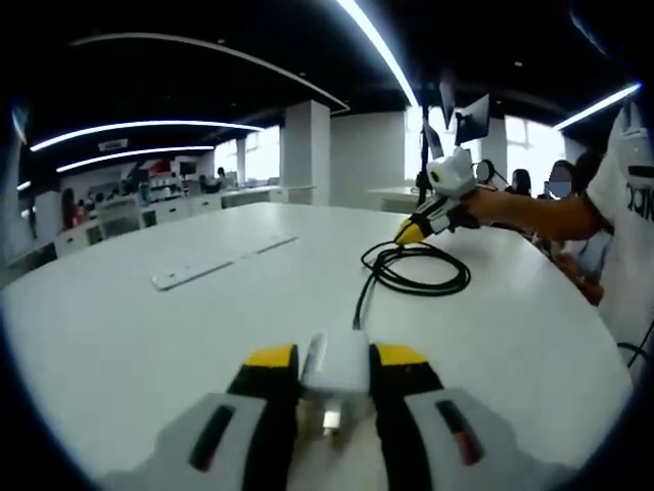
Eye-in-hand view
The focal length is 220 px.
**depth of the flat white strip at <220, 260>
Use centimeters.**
32.4

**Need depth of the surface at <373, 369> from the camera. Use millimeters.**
87

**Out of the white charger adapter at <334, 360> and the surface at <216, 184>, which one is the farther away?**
surface at <216, 184>

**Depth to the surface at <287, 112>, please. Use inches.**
158.3

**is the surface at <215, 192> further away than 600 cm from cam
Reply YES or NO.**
NO

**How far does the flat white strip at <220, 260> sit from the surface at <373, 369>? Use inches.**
12.4

